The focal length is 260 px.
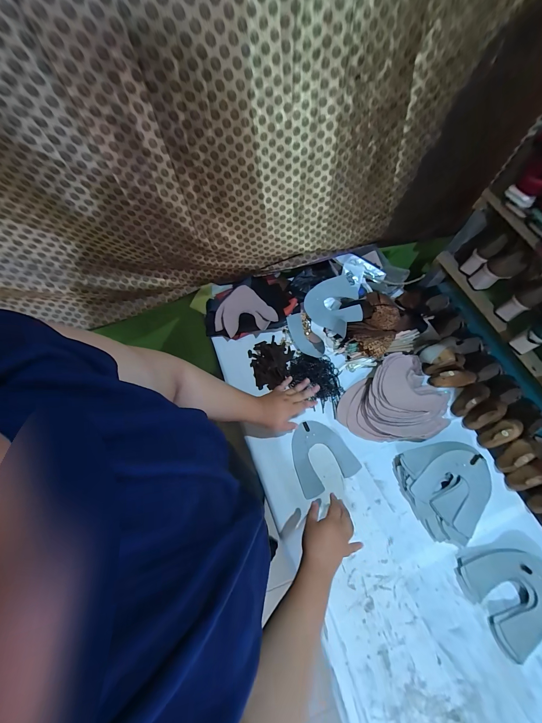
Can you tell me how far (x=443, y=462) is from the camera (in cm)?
62.4

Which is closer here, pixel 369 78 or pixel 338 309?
pixel 369 78

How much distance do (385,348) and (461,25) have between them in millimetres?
644

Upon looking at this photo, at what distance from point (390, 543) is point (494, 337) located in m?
0.855

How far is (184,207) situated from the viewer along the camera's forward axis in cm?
60.5

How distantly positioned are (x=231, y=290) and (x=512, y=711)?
1.108 meters

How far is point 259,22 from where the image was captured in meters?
0.382

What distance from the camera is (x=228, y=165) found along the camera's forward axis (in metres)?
0.547

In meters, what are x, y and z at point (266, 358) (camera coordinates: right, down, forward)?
(-0.014, -0.008, 0.745)

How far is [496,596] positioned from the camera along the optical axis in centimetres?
54.6

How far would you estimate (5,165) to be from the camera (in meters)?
0.470

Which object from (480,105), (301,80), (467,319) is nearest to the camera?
(301,80)

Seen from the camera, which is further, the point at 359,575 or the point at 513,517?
the point at 513,517

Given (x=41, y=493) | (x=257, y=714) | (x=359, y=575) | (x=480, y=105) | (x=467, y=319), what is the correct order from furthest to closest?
(x=467, y=319) > (x=480, y=105) > (x=359, y=575) > (x=257, y=714) > (x=41, y=493)

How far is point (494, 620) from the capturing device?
1.747ft

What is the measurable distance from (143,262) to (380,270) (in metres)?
0.747

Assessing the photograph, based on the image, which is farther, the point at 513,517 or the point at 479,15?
the point at 513,517

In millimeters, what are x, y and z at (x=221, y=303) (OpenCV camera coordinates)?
(-154, -180, 802)

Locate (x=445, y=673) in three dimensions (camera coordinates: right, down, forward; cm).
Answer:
(33.1, 59.5, 49.1)

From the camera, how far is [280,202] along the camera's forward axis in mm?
646

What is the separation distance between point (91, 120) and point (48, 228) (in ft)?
0.932

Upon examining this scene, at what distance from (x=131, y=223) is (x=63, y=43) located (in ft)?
0.898

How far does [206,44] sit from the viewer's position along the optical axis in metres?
0.392
